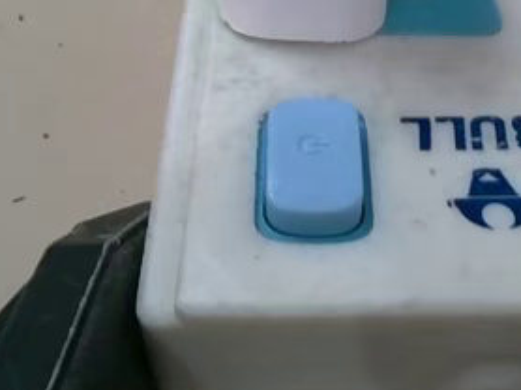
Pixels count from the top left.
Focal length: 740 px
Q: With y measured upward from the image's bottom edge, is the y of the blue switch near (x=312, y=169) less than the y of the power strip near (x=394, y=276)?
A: no
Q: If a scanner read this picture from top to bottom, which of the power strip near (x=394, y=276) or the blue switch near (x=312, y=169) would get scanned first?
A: the blue switch
